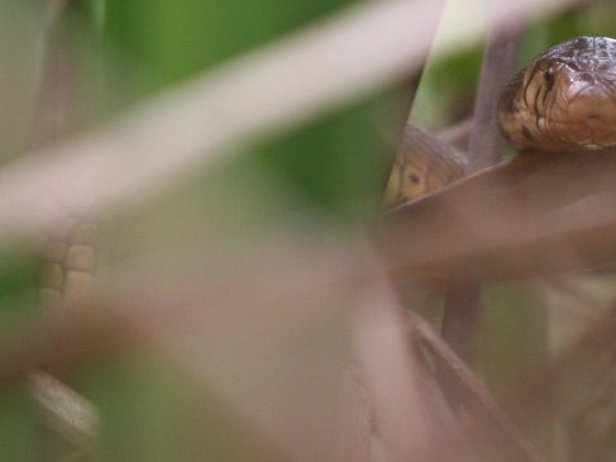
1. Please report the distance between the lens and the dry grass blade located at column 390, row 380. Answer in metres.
approximately 0.270 metres
